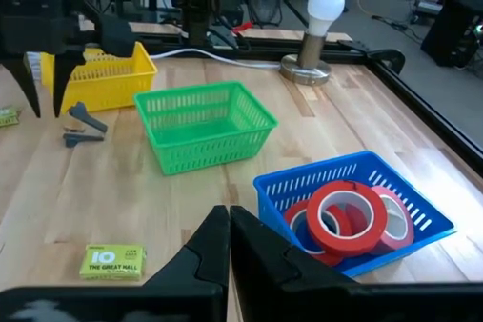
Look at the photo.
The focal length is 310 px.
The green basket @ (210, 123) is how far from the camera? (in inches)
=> About 17.8 inches
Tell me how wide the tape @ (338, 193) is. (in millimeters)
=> About 60 millimeters
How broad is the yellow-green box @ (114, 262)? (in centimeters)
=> About 3.0 centimeters
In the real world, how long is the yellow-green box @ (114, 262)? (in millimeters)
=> About 53 millimeters
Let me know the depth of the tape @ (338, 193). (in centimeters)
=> About 26.5 centimeters
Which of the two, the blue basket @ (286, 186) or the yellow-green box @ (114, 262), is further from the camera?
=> The blue basket
